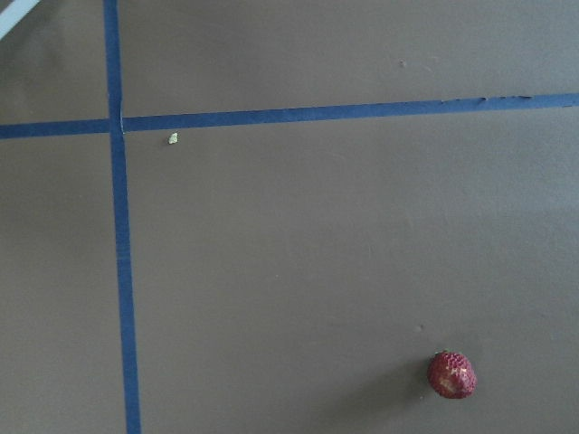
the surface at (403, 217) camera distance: 12 inches.
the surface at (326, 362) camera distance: 12 inches.
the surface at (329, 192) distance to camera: 12 inches.
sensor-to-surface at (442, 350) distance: 12 inches.
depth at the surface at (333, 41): 12 inches.
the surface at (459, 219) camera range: 12 inches.
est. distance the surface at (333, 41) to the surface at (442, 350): 9 inches.
